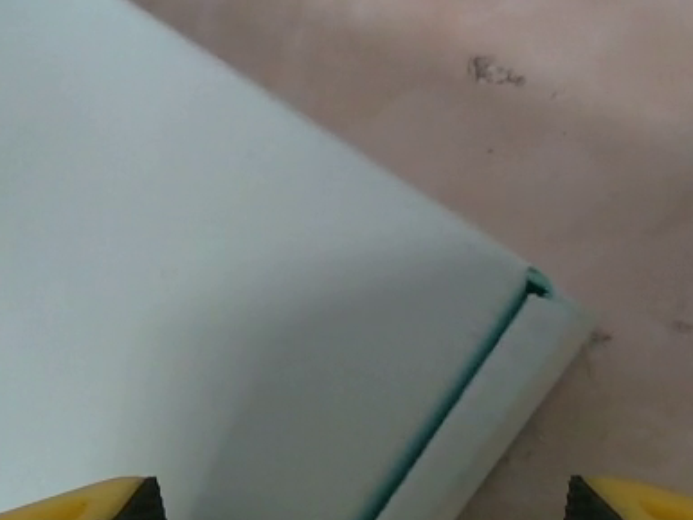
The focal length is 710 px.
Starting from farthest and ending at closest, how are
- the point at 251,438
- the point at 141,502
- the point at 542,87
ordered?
the point at 542,87 > the point at 251,438 > the point at 141,502

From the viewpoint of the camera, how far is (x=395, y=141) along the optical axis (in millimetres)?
142

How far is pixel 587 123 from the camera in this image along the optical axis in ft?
0.415

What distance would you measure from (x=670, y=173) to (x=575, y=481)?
59 millimetres

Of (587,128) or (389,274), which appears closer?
(389,274)

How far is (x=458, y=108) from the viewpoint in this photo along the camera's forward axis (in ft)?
0.451

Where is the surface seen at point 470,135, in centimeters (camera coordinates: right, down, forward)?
(2.4, -2.4, 13.6)

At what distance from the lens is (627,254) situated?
0.121 meters

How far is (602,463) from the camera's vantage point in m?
0.118

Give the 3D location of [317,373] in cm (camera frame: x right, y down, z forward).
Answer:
(-0.4, 1.7, 10.6)

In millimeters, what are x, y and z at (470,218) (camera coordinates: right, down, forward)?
(24, -8, 133)

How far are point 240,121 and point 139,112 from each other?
20 millimetres

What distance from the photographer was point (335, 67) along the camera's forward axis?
151 millimetres

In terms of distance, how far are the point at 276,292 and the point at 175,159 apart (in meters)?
0.031

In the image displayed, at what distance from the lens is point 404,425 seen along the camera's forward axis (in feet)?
0.330

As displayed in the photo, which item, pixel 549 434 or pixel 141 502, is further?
pixel 549 434

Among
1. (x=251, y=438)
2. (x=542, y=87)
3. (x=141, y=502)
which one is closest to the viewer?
(x=141, y=502)

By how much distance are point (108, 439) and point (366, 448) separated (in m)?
0.047

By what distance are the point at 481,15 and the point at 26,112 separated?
0.090 meters

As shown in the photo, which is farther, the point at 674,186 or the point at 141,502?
the point at 674,186

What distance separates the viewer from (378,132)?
0.473 feet

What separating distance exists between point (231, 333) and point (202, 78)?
44 millimetres

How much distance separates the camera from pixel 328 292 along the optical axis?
0.107 m
